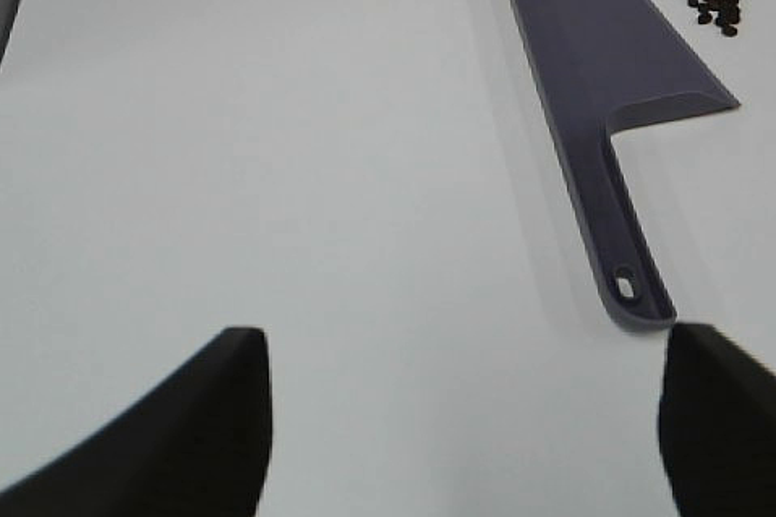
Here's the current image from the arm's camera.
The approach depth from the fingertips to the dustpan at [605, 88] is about 39.8 cm.
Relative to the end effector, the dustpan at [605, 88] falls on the right.
